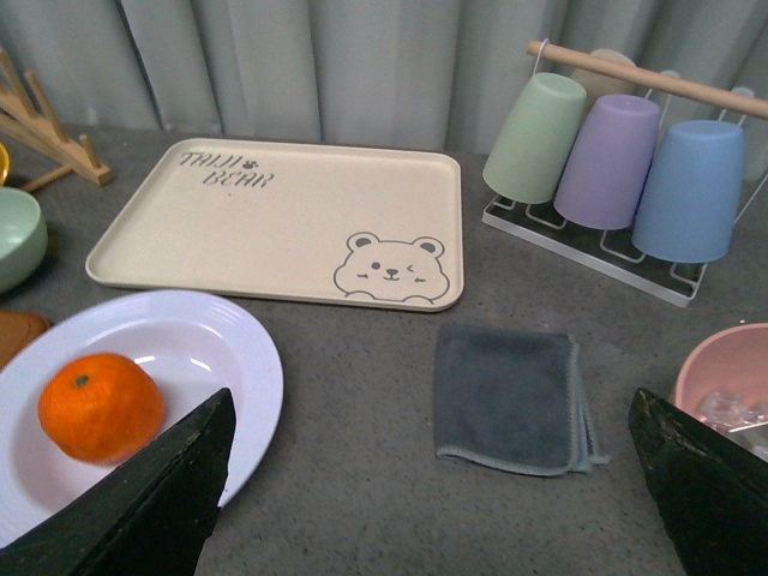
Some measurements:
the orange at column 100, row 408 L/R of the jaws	left
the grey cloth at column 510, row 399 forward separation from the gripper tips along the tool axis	213 millimetres
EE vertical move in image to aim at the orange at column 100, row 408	down
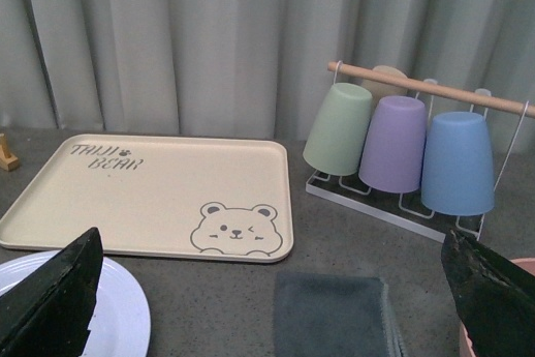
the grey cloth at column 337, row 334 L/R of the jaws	right
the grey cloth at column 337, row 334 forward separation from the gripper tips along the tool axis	176 millimetres
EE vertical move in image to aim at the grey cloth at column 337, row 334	down
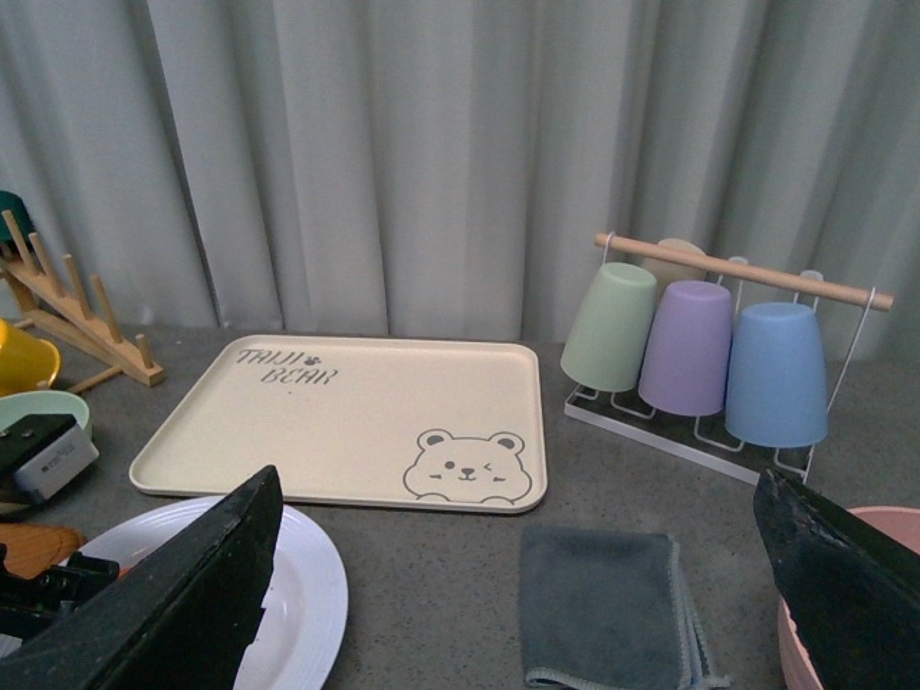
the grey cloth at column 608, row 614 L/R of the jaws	right
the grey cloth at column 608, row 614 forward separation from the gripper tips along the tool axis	175 millimetres
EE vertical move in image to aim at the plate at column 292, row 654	down
